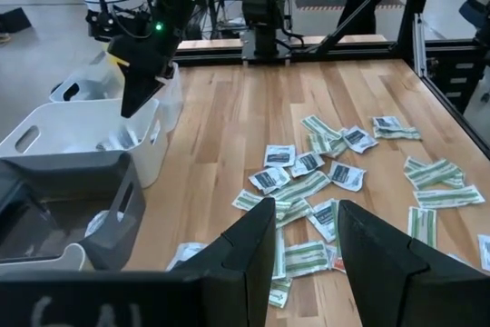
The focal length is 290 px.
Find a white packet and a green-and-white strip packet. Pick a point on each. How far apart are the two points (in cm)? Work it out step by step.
White packet: pixel (347, 175), depth ≈ 45.2 cm
Green-and-white strip packet: pixel (435, 199), depth ≈ 41.7 cm
Offset across the image ≈ 12.3 cm
Depth offset = 45.2 - 41.7 = 3.5 cm
Distance = √(offset across the image² + depth offset²) = √(12.3² + 3.5²) = 12.8 cm
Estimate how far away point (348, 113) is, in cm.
58.4
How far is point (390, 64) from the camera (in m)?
0.76
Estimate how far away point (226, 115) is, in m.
0.58
